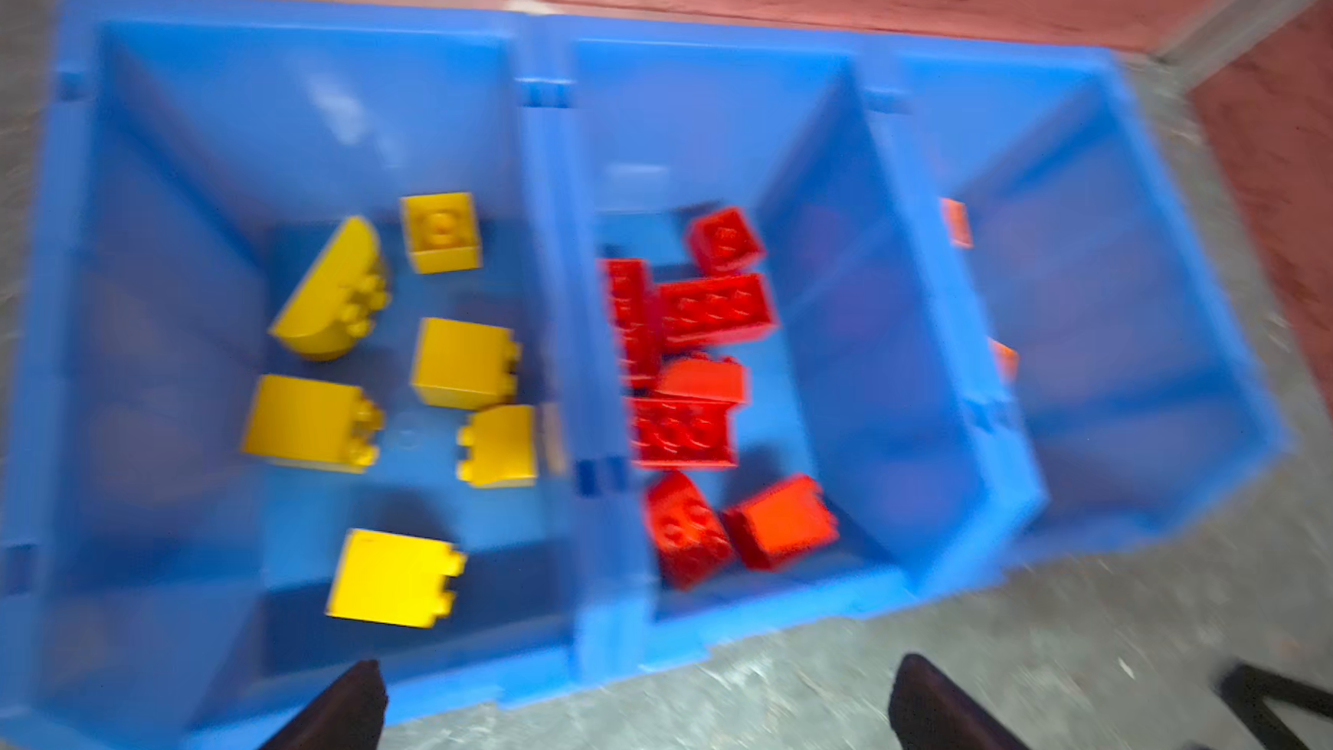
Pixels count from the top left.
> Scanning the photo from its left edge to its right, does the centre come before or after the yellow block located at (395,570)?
after
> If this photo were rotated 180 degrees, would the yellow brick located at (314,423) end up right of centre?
yes
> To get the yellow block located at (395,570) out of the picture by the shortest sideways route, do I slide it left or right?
left
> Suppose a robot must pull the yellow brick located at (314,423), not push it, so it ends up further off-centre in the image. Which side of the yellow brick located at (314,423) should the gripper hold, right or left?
left
